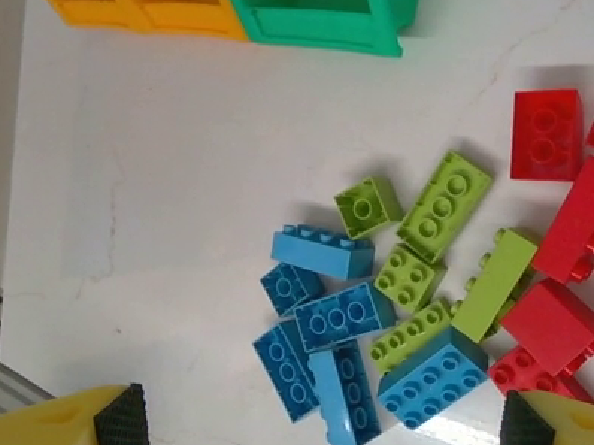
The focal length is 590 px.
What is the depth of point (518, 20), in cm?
33.8
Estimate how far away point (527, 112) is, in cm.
31.4
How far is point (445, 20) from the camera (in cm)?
36.4
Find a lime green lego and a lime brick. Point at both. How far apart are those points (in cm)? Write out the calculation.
Lime green lego: pixel (457, 188), depth ≈ 35.2 cm
Lime brick: pixel (406, 279), depth ≈ 35.9 cm
Difference in the image plane ≈ 6.3 cm
Depth difference = 35.9 − 35.2 = 0.7 cm
Straight-line distance = √(difference in the image plane² + depth difference²) = √(6.3² + 0.7²) = 6.3 cm
